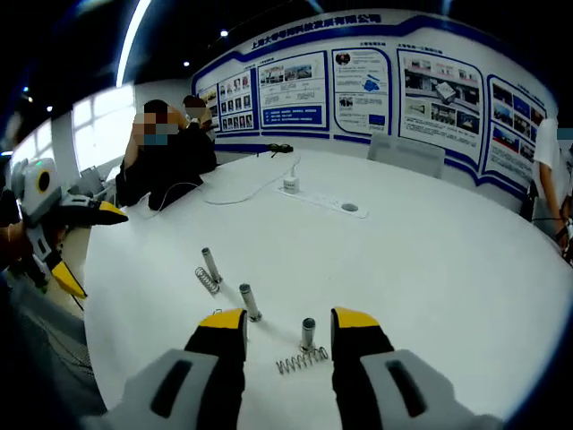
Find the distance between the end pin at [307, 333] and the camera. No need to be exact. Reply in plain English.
The end pin at [307, 333] has a depth from the camera of 14 centimeters.
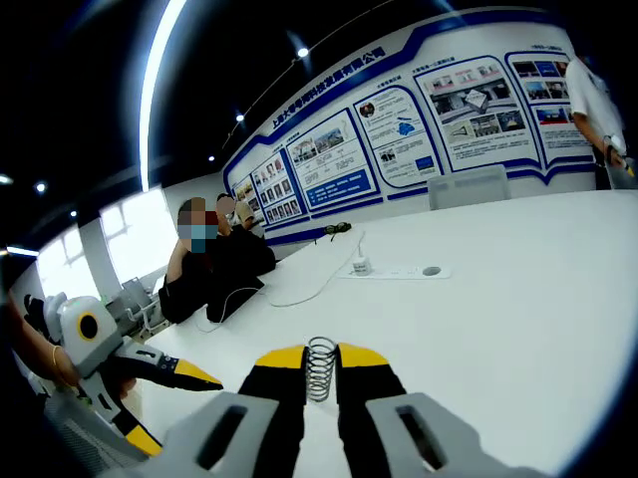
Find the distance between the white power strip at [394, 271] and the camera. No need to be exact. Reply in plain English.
The white power strip at [394, 271] has a depth from the camera of 46 centimeters.
